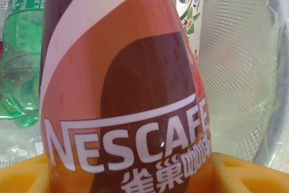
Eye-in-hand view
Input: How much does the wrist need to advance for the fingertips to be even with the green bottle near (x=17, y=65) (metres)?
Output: Approximately 0.060 m.
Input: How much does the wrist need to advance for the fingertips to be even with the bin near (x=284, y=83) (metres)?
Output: Approximately 0.051 m.
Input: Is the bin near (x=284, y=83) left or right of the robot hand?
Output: Right.
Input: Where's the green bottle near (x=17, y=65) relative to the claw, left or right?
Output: Left.
